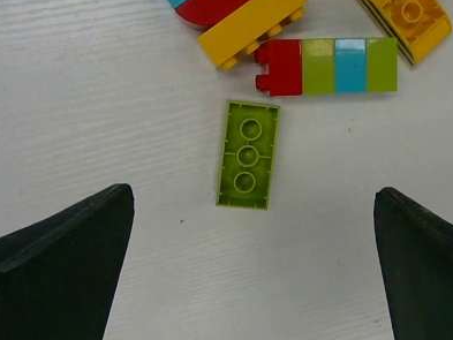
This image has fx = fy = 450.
If you ran np.flipud on the photo, which side would the lime-green brick at pixel (318, 51) appear on, right or left?

right

If rows were numbered upward starting from the bottom edge, which of the yellow brick at pixel (262, 19) or the green brick at pixel (251, 125) would be in a lower-numbered row?

the green brick

